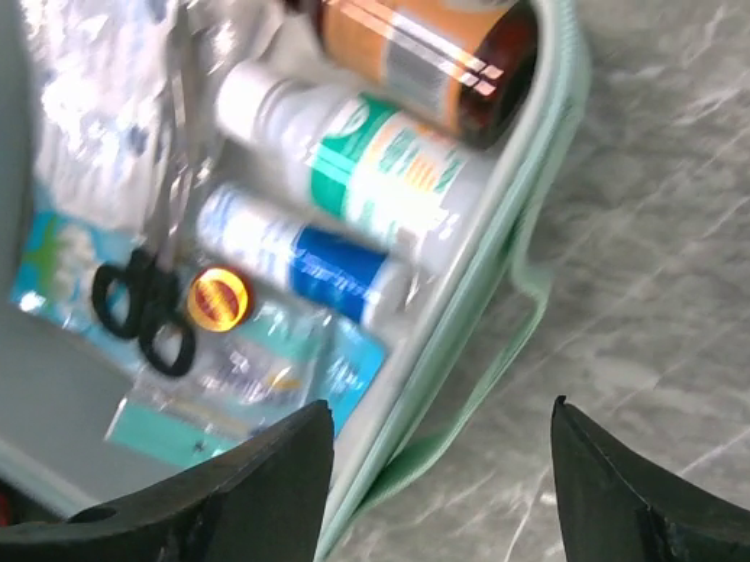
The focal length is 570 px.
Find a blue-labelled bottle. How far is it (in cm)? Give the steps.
Position in the image: (307, 261)
Endpoints: (201, 212), (403, 304)
Span in pixels = √((403 - 201)² + (304 - 212)²) = 222 px
Actual span ≈ 8.9 cm
Depth = focal length × actual span / span in pixels = 570 × 8.9 / 222 = 22.9 cm
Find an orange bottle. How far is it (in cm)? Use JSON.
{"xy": [452, 58], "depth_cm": 16.3}
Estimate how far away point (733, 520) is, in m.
0.074
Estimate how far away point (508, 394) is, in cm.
25.4
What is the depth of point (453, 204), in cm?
17.9
